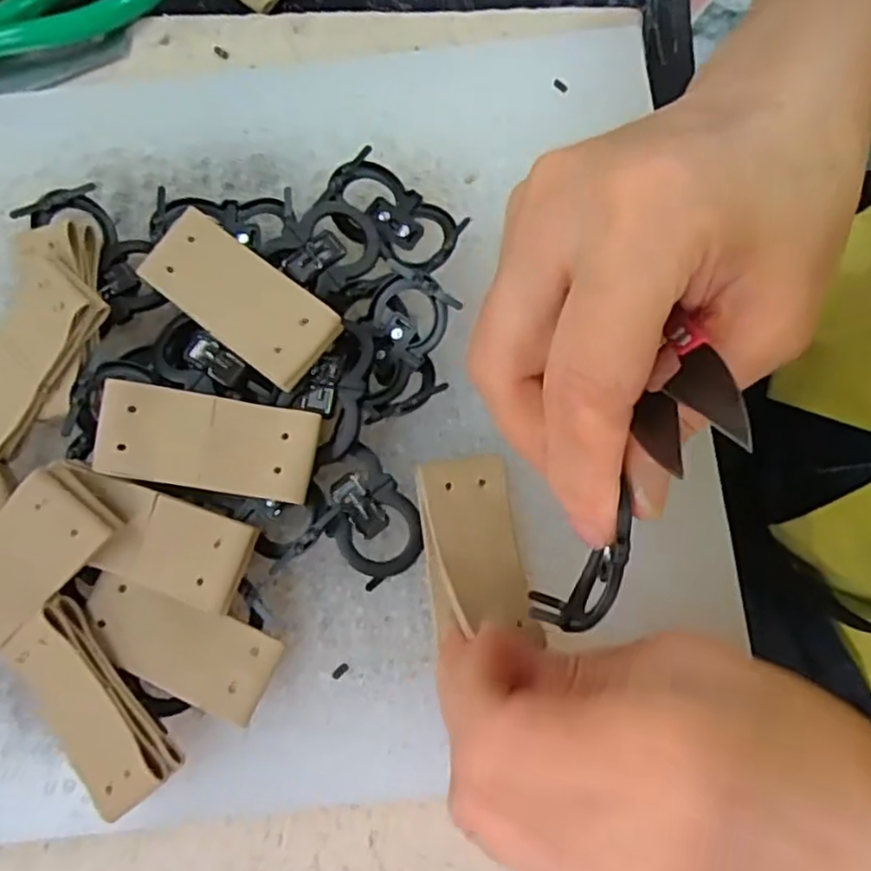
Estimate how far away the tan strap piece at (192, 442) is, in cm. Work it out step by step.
Opposite edges: (98, 423), (314, 461)
Physical size ~ 6.5 cm
Size in the image = sqrt((314 - 98)**2 + (461 - 423)**2) = 219 px
Focal length ~ 690 px
Distance from the camera = focal length * physical size / size in the image = 690 * 6.5 / 219 = 20.5 cm
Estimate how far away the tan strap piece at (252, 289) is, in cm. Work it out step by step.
Opposite edges: (160, 240), (318, 359)
Physical size ~ 6.1 cm
Size in the image = sqrt((318 - 160)**2 + (359 - 240)**2) = 198 px
Distance from the camera = focal length * physical size / size in the image = 690 * 6.1 / 198 = 21.3 cm
